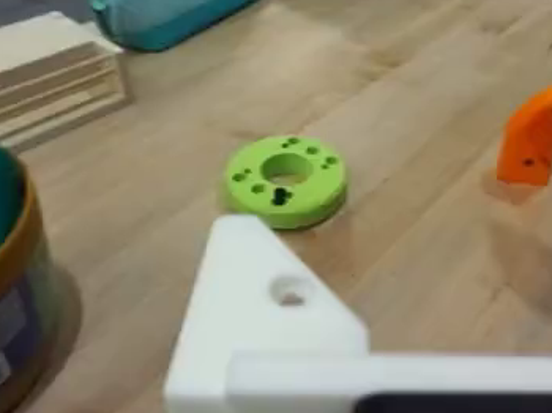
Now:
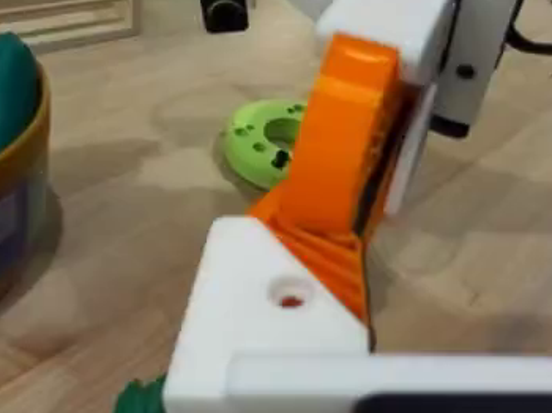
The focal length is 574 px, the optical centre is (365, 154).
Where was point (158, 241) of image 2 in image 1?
[174, 301]
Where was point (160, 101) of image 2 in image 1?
[160, 163]
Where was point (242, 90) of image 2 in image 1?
[240, 135]
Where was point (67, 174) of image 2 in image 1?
[81, 253]
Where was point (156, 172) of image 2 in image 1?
[164, 234]
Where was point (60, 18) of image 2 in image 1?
[56, 104]
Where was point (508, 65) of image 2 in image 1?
[503, 47]
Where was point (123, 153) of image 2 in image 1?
[132, 222]
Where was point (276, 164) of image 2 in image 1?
[277, 202]
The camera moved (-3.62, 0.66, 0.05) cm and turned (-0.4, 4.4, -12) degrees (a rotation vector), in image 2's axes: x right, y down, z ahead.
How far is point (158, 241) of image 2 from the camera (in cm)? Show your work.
Match in image 1: (174, 301)
Lens distortion: small
Without the rotation = (174, 301) rotated by (0.4, -4.4, 12) degrees = (97, 252)
Disparity in x = 97 − 158 = -61 px
Pixels from centre = 97 − 365 = -268 px
Depth = (focal length × move right − pixels from centre × move ahead) / disparity = (574 × (-3.62) − (-268) × 0.05) / (-61) = (-2077.88 − (-13.4)) / (-61) = -2064.48 / (-61) = 33.8 cm
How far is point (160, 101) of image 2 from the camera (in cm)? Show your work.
Match in image 1: (160, 163)
Lens distortion: small
Without the rotation = (160, 163) rotated by (0.4, -4.4, 12) degrees = (112, 110)
Disparity in x = 112 − 160 = -48 px
Pixels from centre = 112 − 365 = -253 px
Depth = (focal length × move right − pixels from centre × move ahead) / disparity = (574 × (-3.62) − (-253) × 0.05) / (-48) = (-2077.88 − (-12.65)) / (-48) = -2065.23 / (-48) = 43.0 cm
